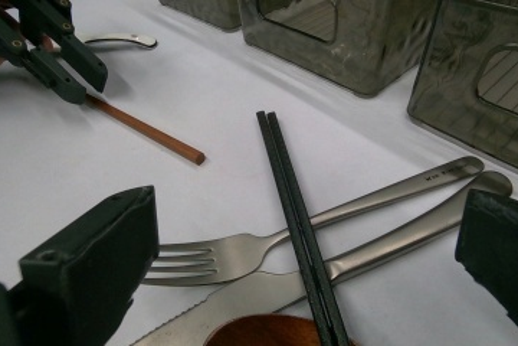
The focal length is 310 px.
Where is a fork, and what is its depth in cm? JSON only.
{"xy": [216, 261], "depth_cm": 15.1}
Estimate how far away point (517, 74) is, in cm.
22.2
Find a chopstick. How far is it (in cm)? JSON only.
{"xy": [320, 293], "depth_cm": 13.1}
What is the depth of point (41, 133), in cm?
23.9
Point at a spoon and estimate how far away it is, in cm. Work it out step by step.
Location: (274, 329)
Opposite edges: (217, 330), (315, 330)
Apparent span = 315 - 217 = 98 px
Physical span: about 3.8 cm
Depth = focal length * physical span / apparent span = 310 * 3.8 / 98 = 12.0 cm
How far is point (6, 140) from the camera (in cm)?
23.7
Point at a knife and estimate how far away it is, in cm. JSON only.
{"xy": [261, 293], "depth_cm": 13.8}
